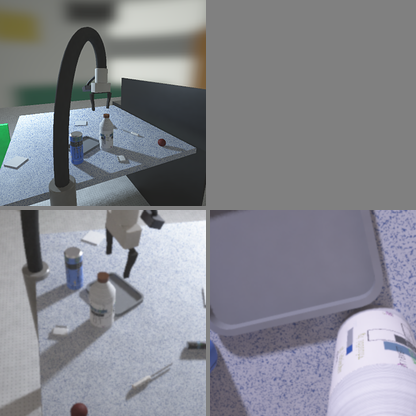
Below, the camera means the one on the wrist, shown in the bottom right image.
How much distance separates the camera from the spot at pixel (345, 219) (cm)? 26.5 centimetres
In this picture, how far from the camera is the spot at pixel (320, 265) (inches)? 11.0 inches
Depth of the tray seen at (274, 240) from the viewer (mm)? 278 millimetres
